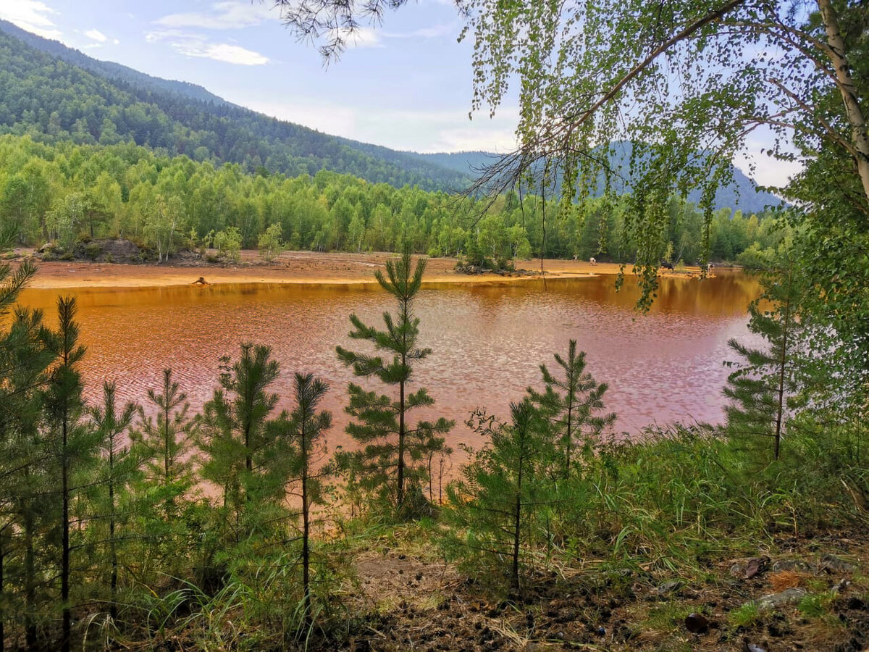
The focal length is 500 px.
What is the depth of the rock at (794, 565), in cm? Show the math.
Opposite edges: (772, 567), (816, 568)
Actual span: about 24.6 cm
Apparent span = sqrt((816 - 772)^2 + (568 - 567)^2) = 44 px
Distance from the camera = focal length * actual span / apparent span = 500 * 24.6 / 44 = 279.5 cm
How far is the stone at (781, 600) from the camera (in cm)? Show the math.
Opposite edges: (756, 604), (805, 592)
Actual span: about 24.9 cm
Apparent span = sqrt((805 - 756)^2 + (604 - 592)^2) = 50 px
Distance from the camera = focal length * actual span / apparent span = 500 * 24.9 / 50 = 249.0 cm
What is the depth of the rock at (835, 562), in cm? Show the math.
Opposite edges: (819, 559), (855, 569)
Actual span: about 20.0 cm
Apparent span = sqrt((855 - 819)^2 + (569 - 559)^2) = 37 px
Distance from the camera = focal length * actual span / apparent span = 500 * 20.0 / 37 = 270.3 cm
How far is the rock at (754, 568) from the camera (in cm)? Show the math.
Opposite edges: (742, 576), (769, 560)
Actual span: about 18.3 cm
Apparent span = sqrt((769 - 742)^2 + (576 - 560)^2) = 31 px
Distance from the camera = focal length * actual span / apparent span = 500 * 18.3 / 31 = 295.2 cm
